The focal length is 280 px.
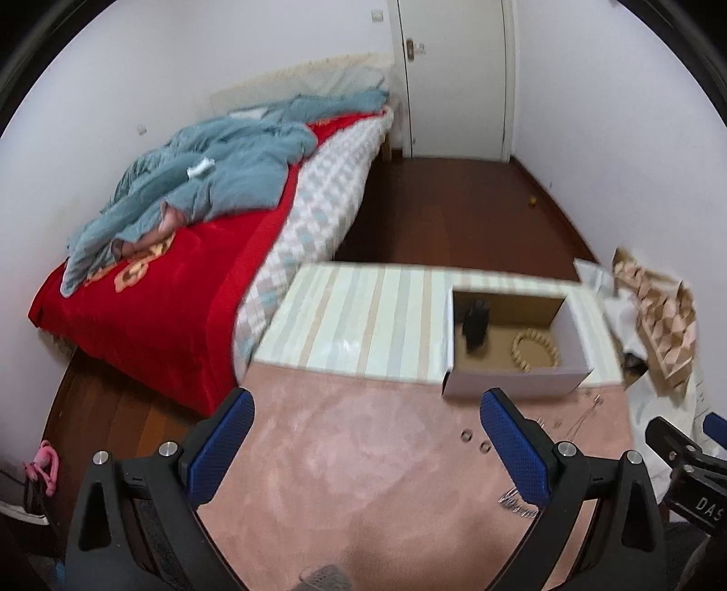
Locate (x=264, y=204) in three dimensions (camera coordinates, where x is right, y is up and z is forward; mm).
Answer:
(-231, 239, 581)

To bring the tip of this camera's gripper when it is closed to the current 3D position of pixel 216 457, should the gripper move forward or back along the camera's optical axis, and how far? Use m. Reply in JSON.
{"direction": "back", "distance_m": 0.060}

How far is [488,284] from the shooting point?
1.412ft

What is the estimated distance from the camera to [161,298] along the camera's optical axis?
420 millimetres

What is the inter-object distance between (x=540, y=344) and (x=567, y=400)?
93mm

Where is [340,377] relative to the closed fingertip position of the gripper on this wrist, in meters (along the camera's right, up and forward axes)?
(-0.032, -0.054, 0.223)

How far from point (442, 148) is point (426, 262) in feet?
4.704

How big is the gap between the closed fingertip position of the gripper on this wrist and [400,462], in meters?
0.199

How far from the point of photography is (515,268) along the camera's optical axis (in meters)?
1.085

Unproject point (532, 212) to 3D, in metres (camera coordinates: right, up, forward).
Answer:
(0.996, 0.578, 1.377)

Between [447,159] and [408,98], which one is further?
[447,159]

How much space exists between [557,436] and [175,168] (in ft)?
3.802

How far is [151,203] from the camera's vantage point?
26.07 inches

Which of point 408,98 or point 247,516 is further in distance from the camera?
point 408,98

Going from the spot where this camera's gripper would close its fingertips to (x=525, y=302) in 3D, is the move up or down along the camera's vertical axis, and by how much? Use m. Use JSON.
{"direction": "up", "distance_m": 0.043}

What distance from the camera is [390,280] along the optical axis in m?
0.462

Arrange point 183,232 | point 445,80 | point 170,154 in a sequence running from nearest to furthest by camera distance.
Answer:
point 183,232, point 170,154, point 445,80

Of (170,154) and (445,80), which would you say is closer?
(170,154)

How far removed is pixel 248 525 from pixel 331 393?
0.662ft

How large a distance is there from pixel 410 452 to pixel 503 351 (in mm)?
185

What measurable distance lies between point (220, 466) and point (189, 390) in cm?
51.8

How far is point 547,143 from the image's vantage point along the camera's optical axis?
124.6 cm

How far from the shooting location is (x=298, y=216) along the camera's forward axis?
1.944 feet

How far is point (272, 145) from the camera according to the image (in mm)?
680

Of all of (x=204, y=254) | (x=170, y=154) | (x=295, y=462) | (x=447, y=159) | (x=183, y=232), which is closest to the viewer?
(x=295, y=462)

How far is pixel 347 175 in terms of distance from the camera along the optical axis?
0.773 metres

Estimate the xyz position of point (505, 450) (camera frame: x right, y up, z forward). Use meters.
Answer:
(0.049, -0.050, 0.080)
